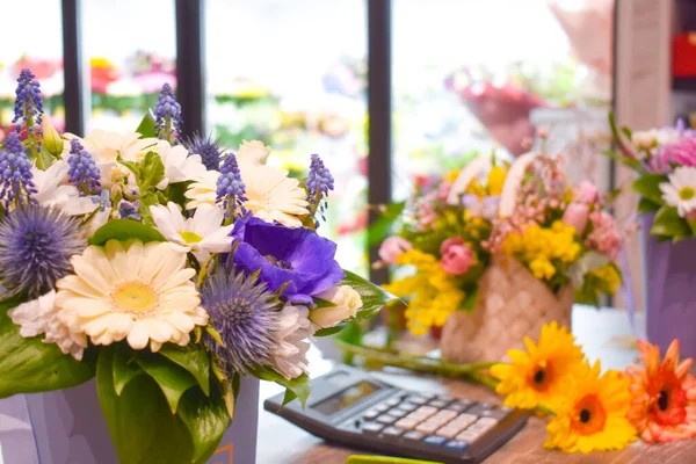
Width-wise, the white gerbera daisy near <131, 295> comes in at nine centimetres.
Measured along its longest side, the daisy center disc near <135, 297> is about three centimetres.
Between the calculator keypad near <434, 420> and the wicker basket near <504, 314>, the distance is twenty-five centimetres.
